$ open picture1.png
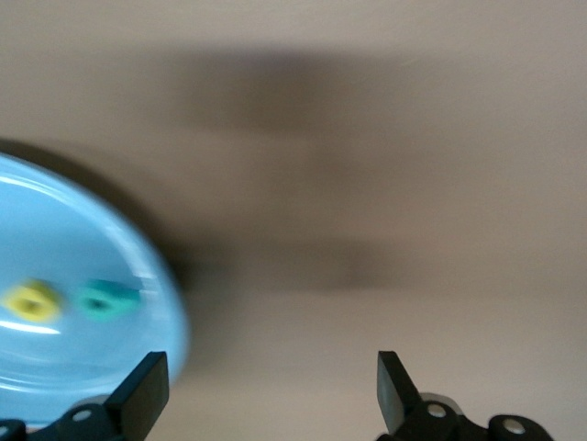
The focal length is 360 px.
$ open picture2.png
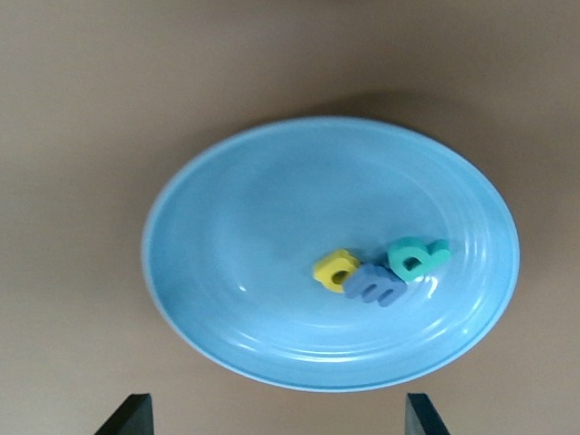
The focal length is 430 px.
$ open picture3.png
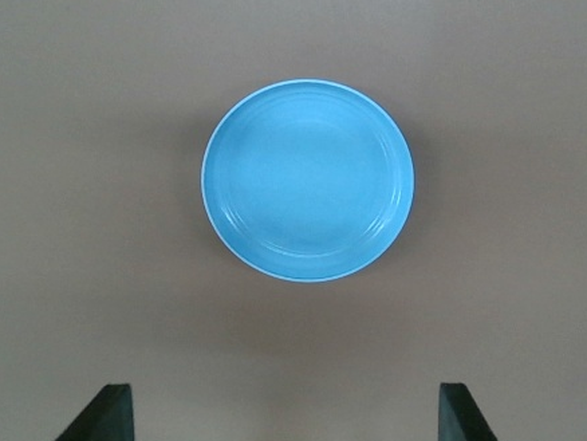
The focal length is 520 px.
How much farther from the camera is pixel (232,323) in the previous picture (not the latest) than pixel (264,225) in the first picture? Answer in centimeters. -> 7.1 centimeters
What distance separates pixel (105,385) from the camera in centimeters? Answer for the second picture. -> 34.1 centimeters
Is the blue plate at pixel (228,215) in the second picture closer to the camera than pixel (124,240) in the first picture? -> no
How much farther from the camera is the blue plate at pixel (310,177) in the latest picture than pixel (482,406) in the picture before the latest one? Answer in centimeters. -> 16.7 centimeters
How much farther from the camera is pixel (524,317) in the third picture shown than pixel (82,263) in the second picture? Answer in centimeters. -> 28.9 centimeters
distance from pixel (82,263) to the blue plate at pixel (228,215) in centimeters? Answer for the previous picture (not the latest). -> 10.6 centimeters
